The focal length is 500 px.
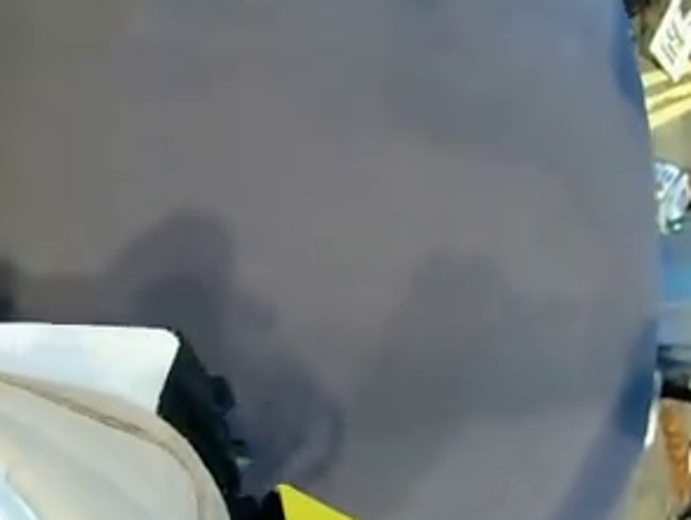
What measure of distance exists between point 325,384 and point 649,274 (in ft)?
1.51

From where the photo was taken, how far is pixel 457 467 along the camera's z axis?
466 millimetres

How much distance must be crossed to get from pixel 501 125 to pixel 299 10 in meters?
0.24

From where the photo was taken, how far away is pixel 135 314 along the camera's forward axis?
1.267ft

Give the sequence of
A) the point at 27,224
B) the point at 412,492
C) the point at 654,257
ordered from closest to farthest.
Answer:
the point at 27,224 → the point at 412,492 → the point at 654,257

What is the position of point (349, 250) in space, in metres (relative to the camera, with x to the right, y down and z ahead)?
(0.003, -0.008, 0.448)

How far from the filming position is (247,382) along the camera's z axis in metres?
0.41

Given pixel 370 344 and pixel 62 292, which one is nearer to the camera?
pixel 62 292

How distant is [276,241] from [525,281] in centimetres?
26.6

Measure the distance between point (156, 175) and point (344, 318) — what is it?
0.21 m

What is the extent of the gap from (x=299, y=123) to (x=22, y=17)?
300mm

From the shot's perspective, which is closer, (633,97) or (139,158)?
(139,158)

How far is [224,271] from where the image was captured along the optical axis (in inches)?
16.24

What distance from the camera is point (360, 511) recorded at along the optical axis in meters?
0.43

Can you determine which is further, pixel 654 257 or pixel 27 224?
pixel 654 257

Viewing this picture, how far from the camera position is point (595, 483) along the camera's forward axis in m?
0.53

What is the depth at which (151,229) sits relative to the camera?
1.302 ft

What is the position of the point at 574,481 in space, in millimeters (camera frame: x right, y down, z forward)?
(291, 252, 515)

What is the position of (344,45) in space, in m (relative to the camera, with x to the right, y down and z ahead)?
(0.007, -0.213, 0.467)

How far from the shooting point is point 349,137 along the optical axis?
458 millimetres

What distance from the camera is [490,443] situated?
480 mm

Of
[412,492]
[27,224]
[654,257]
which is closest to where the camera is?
[27,224]

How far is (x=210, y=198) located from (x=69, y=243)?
0.13m
